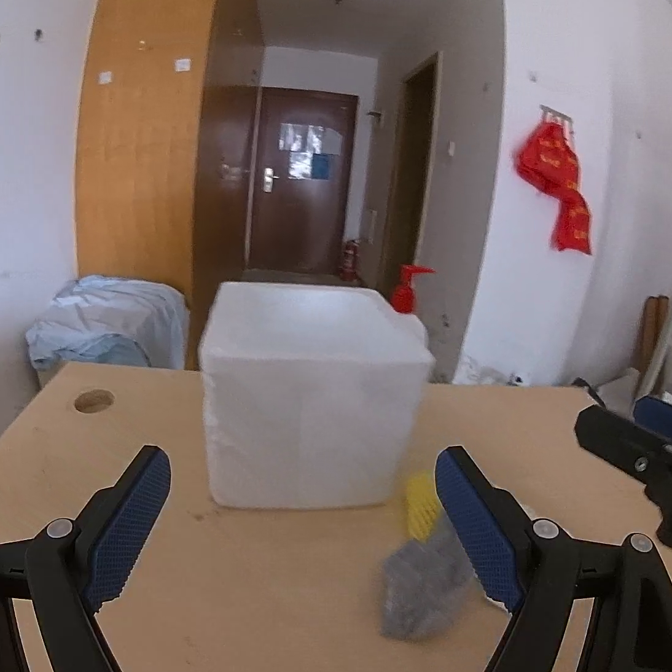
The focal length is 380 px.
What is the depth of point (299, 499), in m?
0.322
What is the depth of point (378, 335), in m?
0.308
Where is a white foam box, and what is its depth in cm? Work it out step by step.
Location: (314, 375)
Edge pixels: (204, 393), (419, 402)
Size in pixels = √((419 - 204)² + (402 - 393)²) = 215 px
Physical size ≈ 16.4 cm
Distance from the camera = focal length × physical size / size in pixels = 380 × 16.4 / 215 = 29.0 cm
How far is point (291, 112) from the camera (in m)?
3.393
